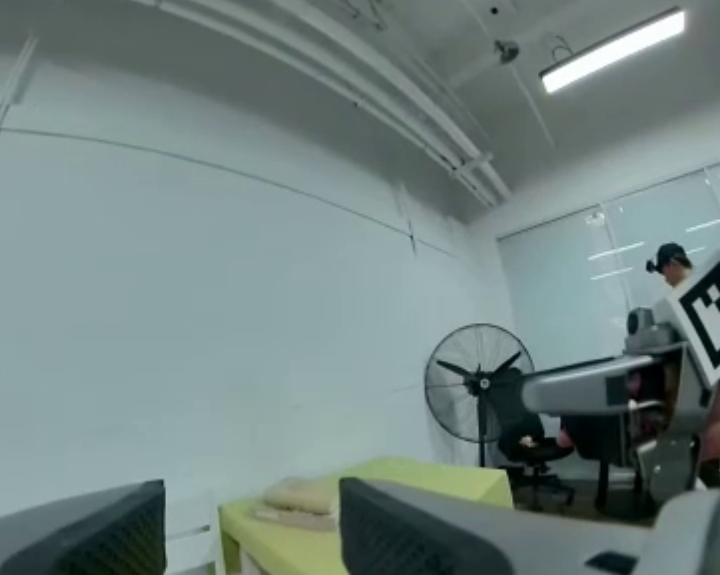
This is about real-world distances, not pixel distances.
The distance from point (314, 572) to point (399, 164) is 114.7 inches.
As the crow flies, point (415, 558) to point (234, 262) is 48.6 inches.
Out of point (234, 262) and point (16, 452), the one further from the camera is point (234, 262).
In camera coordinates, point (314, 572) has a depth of 19.2 inches.
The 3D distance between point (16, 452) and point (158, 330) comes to 23.7 inches.
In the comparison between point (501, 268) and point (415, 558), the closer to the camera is point (415, 558).
